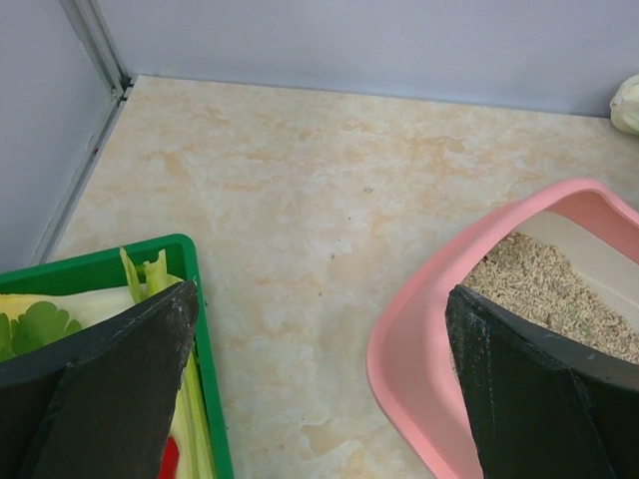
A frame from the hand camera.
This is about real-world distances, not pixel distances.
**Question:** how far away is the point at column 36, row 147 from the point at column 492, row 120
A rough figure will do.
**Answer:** roughly 60 centimetres

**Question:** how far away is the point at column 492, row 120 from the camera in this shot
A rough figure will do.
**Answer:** It's about 60 centimetres away.

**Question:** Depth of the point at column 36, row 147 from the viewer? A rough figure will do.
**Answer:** 52 centimetres.

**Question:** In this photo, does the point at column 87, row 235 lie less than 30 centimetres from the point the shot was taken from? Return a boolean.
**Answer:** False

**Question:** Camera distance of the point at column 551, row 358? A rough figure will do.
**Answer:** I'd say 8 centimetres.

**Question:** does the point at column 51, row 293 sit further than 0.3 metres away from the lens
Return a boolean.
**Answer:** True

